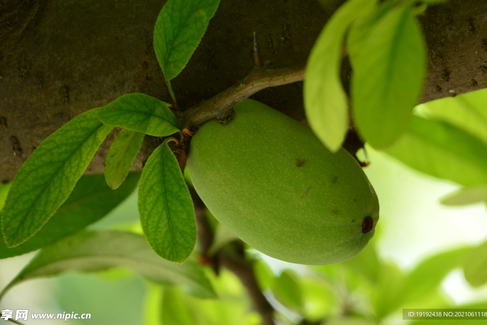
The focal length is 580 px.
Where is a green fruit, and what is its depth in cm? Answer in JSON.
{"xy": [283, 187], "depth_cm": 22.7}
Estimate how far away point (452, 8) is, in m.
0.239
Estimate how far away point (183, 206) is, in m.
0.227
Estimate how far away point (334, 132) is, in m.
0.171
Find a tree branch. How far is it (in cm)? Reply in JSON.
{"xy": [238, 94], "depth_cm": 21.7}
